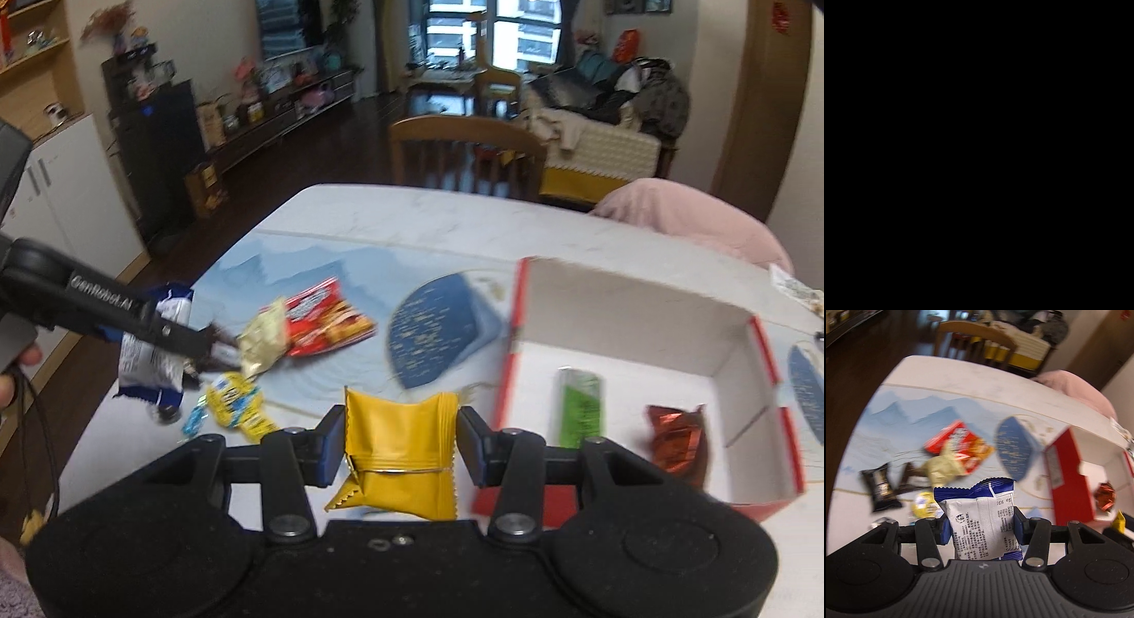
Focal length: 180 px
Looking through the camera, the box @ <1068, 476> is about 32.8 cm away.
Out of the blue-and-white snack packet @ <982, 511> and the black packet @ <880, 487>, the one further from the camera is the black packet.
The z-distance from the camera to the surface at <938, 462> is 27.2 cm.
